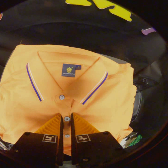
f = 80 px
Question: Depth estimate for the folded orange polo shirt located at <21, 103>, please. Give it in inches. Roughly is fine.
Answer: 4

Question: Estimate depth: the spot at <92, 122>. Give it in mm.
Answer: 127

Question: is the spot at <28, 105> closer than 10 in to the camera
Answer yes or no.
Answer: yes

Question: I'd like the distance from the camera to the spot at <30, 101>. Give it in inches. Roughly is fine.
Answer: 4

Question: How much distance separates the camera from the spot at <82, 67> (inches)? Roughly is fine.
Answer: 6

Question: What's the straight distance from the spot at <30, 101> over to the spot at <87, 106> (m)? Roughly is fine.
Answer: 0.11

